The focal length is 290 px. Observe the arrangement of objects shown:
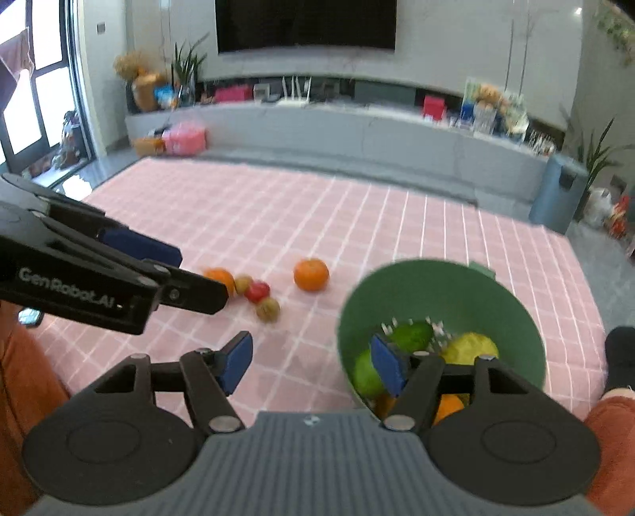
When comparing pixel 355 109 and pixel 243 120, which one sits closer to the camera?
pixel 355 109

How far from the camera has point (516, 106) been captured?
1265mm

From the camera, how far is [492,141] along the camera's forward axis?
1320 millimetres

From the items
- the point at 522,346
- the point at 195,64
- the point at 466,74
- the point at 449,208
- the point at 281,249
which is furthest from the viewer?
the point at 195,64

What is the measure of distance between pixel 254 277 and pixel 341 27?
172.5 centimetres

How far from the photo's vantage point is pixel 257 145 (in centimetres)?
188.6

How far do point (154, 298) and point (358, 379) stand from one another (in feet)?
0.501

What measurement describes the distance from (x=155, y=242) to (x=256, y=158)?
5.889 ft

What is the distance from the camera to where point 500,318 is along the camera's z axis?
10.33 inches

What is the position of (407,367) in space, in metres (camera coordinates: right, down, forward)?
(0.033, 0.035, 0.098)

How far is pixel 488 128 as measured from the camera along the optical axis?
1387mm

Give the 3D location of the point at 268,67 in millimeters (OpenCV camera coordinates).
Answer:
(-311, -1403, 1718)

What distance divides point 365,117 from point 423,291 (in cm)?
151.6

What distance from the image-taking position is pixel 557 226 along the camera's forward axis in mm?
1135

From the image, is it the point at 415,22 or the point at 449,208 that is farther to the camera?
the point at 415,22

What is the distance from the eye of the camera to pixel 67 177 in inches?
78.98

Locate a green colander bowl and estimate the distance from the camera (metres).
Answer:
(435,294), 0.307 metres

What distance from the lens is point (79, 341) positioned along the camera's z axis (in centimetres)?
30.0
